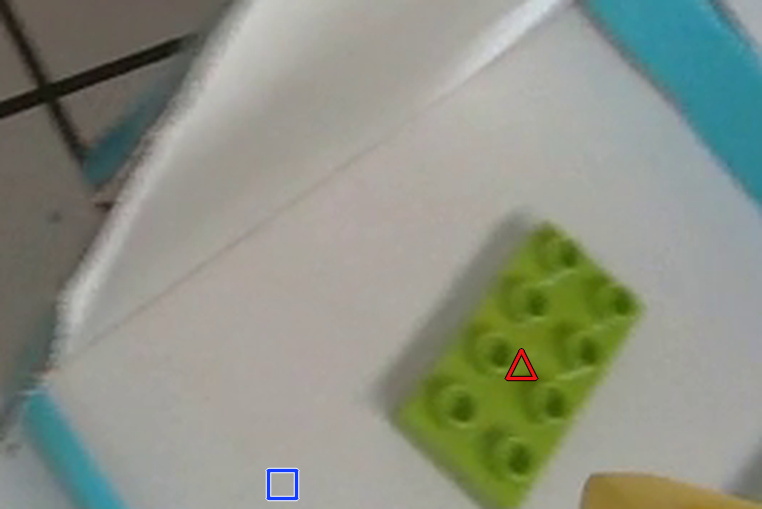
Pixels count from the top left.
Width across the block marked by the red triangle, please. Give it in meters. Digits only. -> 0.032
